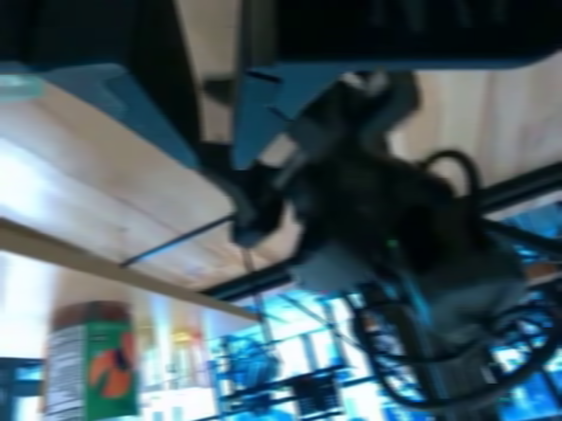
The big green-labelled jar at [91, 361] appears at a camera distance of 25 centimeters.
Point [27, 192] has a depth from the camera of 36 centimeters.
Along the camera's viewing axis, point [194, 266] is 63 centimeters out.
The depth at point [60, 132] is 31 centimeters.
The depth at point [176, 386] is 37 centimeters.
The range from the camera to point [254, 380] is 450 centimeters.
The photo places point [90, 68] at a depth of 5 centimeters.
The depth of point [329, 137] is 21 centimeters.
